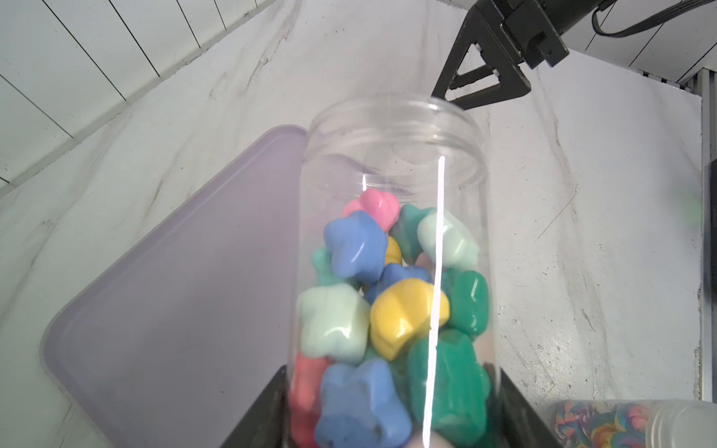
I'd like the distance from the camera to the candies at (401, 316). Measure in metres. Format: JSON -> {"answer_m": 0.069}
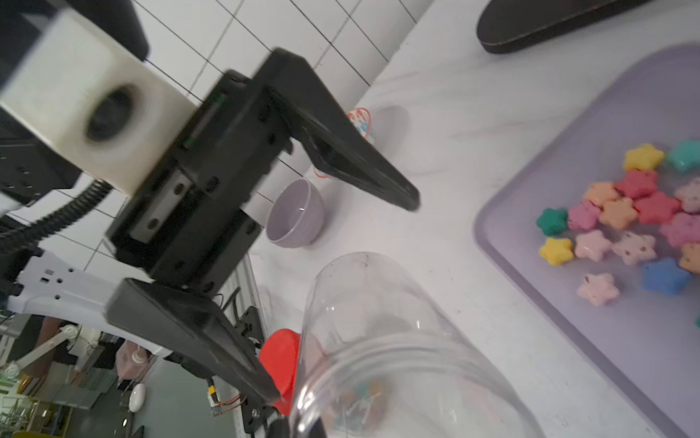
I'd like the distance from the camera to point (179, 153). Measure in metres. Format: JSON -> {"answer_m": 0.150}
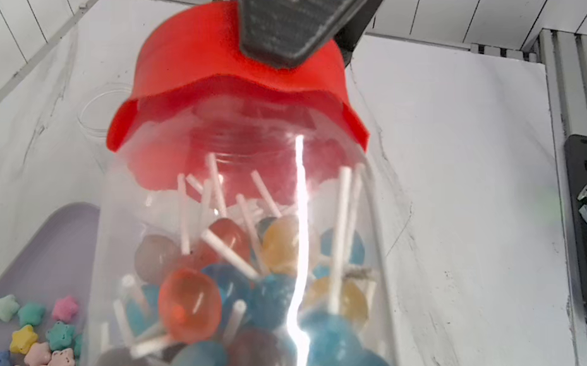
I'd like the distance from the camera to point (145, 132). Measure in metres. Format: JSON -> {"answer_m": 0.087}
